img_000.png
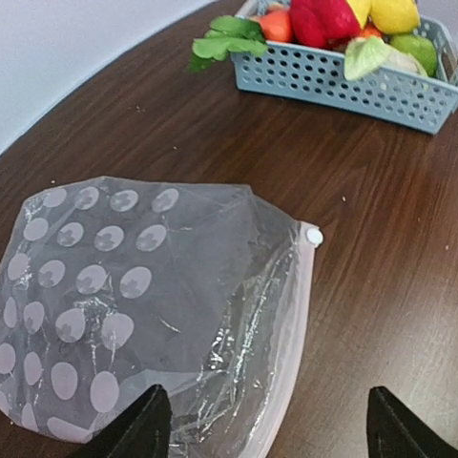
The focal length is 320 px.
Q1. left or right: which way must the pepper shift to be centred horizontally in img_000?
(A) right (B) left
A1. (B)

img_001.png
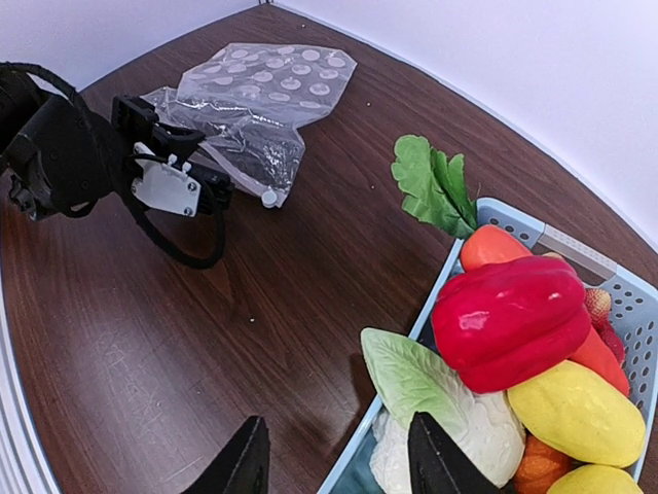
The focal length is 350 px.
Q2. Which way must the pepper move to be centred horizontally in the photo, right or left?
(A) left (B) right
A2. (A)

